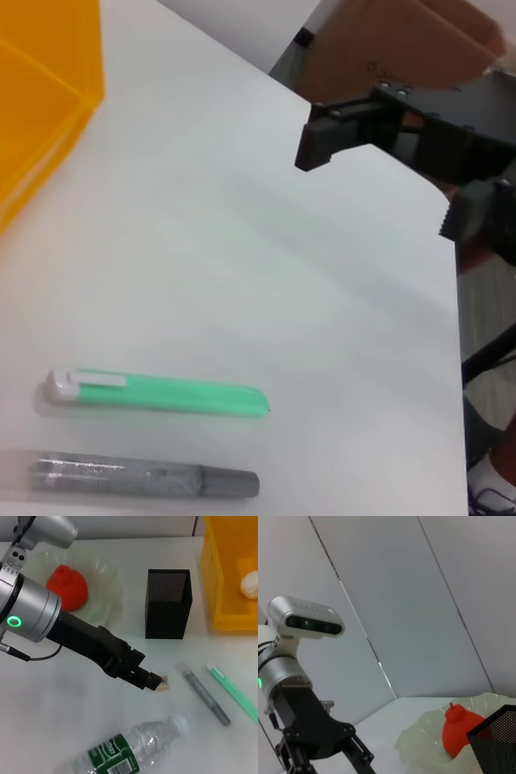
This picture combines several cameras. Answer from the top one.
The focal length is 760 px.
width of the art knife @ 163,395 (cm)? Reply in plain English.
The art knife @ 163,395 is roughly 1.6 cm across.
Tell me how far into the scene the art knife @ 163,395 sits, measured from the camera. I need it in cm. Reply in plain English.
From the lens, the art knife @ 163,395 is about 37.2 cm away.
